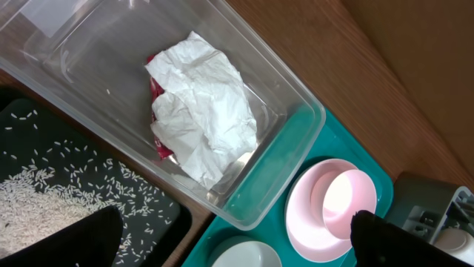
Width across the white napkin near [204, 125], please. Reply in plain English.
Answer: The white napkin near [204, 125] is roughly 0.177 m across.
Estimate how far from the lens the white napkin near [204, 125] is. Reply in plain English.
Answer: Looking through the camera, the white napkin near [204, 125] is about 0.305 m away.
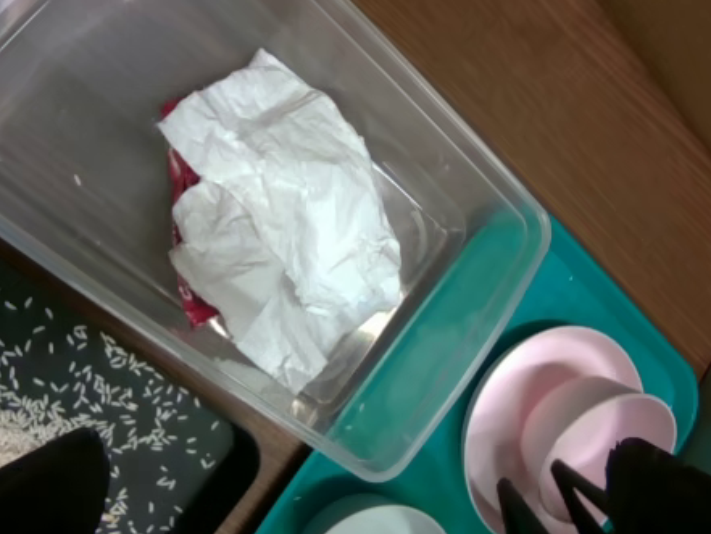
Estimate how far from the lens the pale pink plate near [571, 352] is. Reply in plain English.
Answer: Looking through the camera, the pale pink plate near [571, 352] is about 0.439 m away.
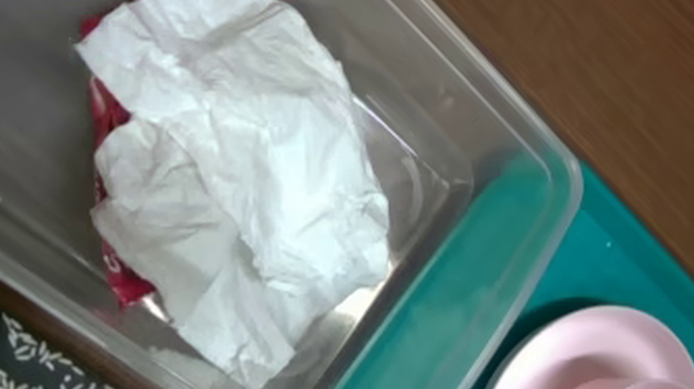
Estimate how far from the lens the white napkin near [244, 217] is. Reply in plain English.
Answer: Looking through the camera, the white napkin near [244, 217] is about 0.306 m away.
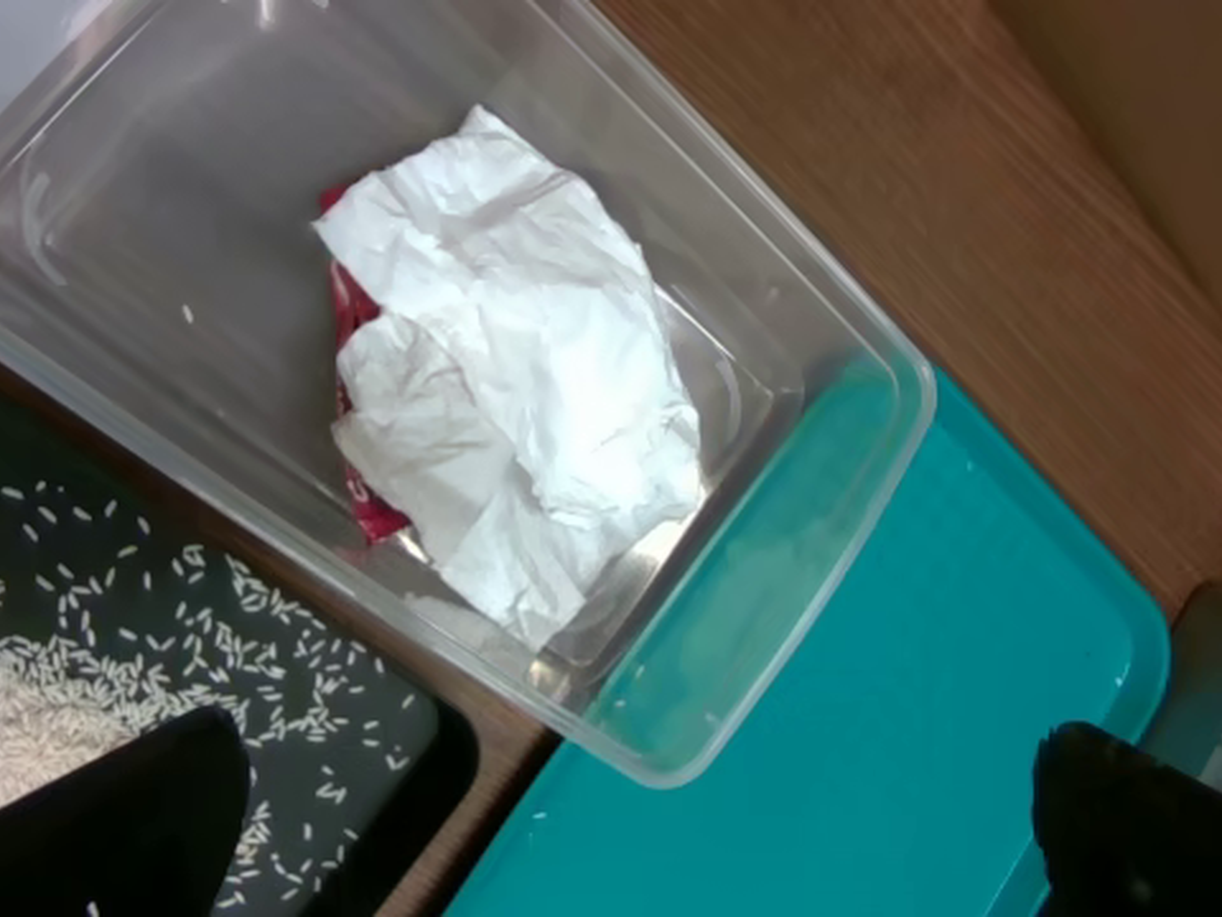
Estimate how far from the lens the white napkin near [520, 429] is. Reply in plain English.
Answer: Looking through the camera, the white napkin near [520, 429] is about 0.305 m away.
